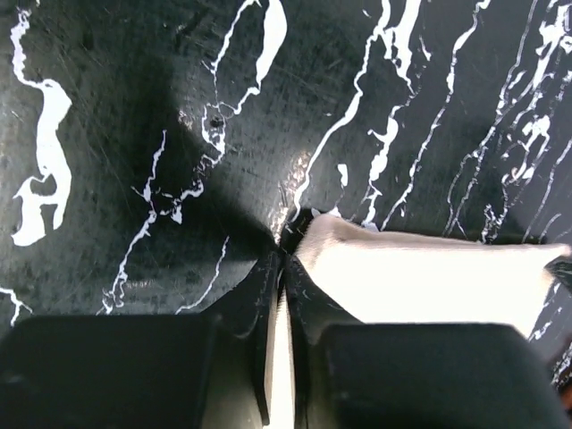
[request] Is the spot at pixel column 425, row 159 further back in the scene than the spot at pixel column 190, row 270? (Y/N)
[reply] Y
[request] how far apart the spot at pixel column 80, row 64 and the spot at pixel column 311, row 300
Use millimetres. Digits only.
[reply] 93
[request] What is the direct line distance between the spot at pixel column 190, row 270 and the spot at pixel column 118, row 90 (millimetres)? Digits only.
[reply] 71
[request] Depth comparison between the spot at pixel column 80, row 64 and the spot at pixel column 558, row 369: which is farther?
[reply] spot at pixel column 558, row 369
